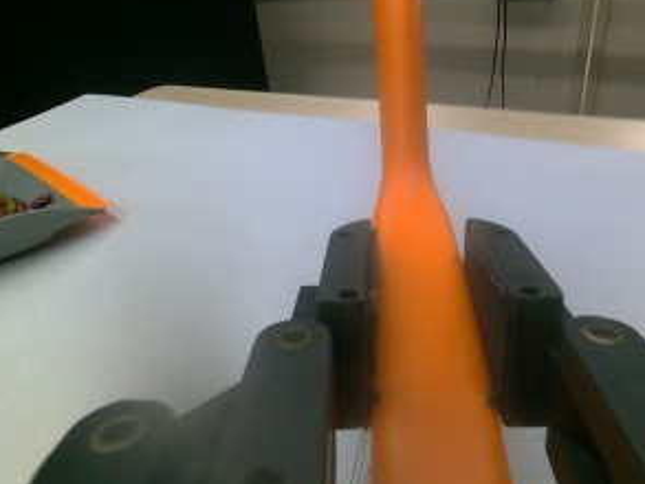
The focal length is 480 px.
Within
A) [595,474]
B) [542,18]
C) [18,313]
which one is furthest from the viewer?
[542,18]

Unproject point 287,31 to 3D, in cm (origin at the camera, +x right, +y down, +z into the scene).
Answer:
(-10.8, -66.6, 152.0)

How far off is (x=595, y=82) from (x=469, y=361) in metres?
1.42

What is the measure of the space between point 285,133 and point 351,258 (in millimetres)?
329

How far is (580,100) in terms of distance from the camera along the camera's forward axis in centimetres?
126.0

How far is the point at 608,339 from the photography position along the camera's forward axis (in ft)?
0.21

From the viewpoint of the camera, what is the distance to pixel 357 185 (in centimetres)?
31.1

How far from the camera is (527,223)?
249mm

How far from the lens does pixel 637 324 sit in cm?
18.2

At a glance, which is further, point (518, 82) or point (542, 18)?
point (518, 82)

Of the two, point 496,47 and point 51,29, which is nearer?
point 51,29

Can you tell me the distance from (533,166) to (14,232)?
0.32m

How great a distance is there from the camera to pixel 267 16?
1.52m

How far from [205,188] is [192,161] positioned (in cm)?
5.2

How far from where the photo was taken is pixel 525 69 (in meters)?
1.27

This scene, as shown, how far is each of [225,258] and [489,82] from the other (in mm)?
1278

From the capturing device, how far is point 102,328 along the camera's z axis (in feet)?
0.78

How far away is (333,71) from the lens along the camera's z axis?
153.1 cm

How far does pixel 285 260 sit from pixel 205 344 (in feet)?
0.20

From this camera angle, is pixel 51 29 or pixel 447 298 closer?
pixel 447 298

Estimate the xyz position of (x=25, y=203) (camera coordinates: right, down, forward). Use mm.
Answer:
(-209, -28, 363)

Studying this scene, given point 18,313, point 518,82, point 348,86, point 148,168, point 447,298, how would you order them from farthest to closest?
1. point 348,86
2. point 518,82
3. point 148,168
4. point 18,313
5. point 447,298

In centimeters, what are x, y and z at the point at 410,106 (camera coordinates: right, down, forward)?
(3.0, -4.6, 15.8)
